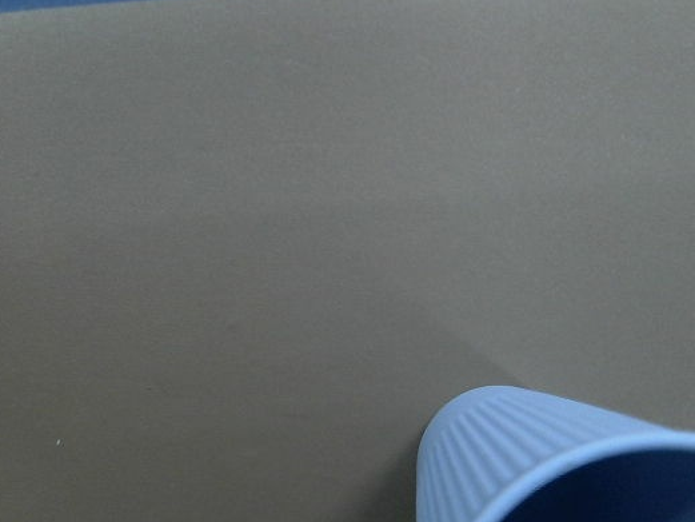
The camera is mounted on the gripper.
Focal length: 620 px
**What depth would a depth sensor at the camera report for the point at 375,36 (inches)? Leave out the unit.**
8.5

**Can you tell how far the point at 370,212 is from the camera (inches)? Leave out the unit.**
8.4

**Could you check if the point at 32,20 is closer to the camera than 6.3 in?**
no

